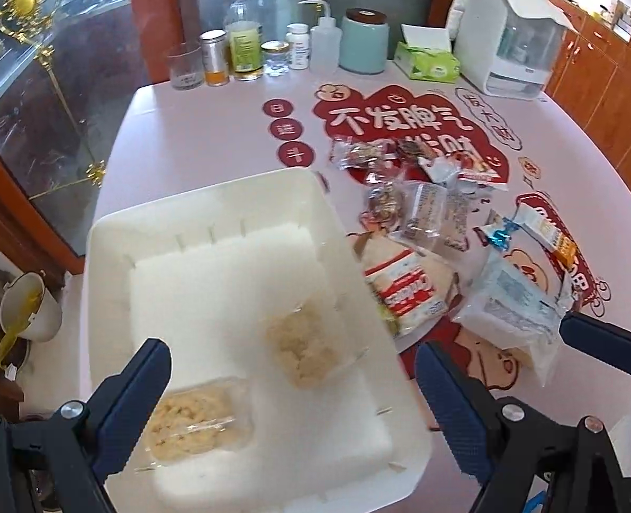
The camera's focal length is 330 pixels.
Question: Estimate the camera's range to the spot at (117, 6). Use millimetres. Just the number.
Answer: 439

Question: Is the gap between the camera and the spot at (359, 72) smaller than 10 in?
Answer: No.

